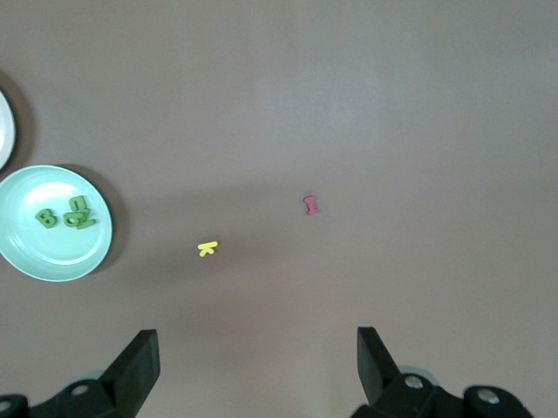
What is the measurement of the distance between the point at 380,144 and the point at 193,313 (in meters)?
0.447

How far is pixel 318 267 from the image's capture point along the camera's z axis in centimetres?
60.6

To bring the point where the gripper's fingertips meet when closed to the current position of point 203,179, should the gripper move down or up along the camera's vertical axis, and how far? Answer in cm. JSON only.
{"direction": "up", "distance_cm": 11.2}

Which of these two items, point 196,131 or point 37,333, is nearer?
point 196,131

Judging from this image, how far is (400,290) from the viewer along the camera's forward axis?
62.0cm

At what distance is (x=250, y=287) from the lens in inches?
24.03

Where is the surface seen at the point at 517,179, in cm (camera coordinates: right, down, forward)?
(41.5, -5.4, 58.6)

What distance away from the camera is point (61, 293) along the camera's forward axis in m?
0.603

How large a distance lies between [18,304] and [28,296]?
0.024 metres

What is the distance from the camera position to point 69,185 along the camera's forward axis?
1.842ft

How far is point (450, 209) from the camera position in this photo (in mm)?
592

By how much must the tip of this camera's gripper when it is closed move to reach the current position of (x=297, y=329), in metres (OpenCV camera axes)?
(0.042, 0.163, 0.465)

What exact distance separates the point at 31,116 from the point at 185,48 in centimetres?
27.5

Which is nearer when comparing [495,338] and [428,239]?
[428,239]

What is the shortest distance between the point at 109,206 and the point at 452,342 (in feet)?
2.226

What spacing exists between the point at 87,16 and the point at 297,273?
53.7cm

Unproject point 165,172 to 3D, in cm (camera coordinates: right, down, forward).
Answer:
(-19.5, -6.3, 56.7)

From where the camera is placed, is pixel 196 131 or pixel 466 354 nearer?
pixel 196 131

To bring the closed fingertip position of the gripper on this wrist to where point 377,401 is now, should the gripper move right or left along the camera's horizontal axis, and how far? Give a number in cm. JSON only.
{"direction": "right", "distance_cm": 3.8}

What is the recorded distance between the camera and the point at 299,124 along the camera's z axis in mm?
558

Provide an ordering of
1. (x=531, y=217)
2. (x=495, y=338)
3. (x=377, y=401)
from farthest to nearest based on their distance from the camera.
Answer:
(x=495, y=338)
(x=531, y=217)
(x=377, y=401)

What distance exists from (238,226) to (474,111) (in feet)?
1.460

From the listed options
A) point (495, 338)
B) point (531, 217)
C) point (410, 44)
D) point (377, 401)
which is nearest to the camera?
point (377, 401)

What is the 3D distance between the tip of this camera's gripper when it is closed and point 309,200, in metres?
0.424

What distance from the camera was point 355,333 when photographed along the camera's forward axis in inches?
24.94

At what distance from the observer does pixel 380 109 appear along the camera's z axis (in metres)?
0.557

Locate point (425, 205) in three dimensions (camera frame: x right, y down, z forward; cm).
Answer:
(25.4, -0.8, 59.0)
